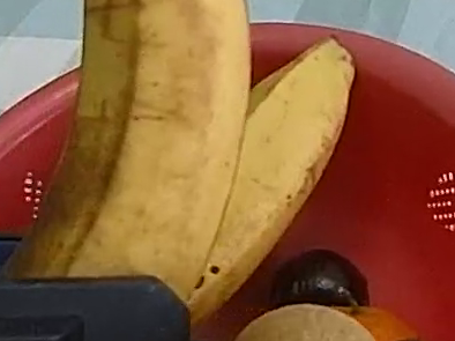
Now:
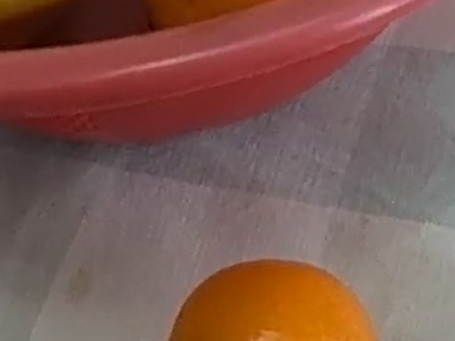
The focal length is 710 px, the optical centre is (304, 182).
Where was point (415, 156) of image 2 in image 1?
out of view
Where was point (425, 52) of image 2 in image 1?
out of view
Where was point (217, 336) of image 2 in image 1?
out of view
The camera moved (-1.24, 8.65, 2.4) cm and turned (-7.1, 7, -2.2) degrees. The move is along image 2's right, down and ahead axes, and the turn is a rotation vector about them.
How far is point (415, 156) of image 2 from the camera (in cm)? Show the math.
Same point in image 1: out of view, so can't triangulate
Depth ~ 15.6 cm
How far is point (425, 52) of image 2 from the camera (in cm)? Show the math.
Same point in image 1: out of view, so can't triangulate
Depth ~ 17.5 cm
